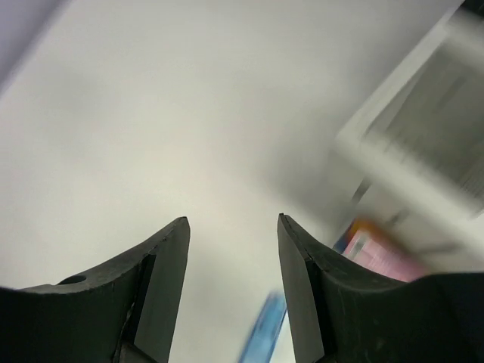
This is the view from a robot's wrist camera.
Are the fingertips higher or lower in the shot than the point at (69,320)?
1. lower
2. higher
2
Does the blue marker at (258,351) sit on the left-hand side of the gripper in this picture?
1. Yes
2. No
2
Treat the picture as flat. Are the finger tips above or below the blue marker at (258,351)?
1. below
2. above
2
